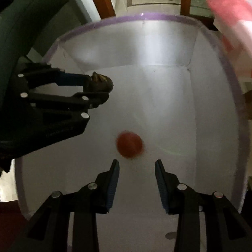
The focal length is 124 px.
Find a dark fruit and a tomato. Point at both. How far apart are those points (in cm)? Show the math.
Dark fruit: pixel (101, 82), depth ≈ 14.1 cm
Tomato: pixel (129, 145), depth ≈ 21.6 cm
Offset in the image plane ≈ 9.0 cm
Depth offset = 21.6 - 14.1 = 7.5 cm
Distance = √(offset in the image plane² + depth offset²) = √(9.0² + 7.5²) = 11.7 cm
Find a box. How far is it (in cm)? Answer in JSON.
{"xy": [176, 112], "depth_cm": 21.7}
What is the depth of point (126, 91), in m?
0.237
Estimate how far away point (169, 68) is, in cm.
22.6
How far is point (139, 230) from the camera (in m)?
0.166
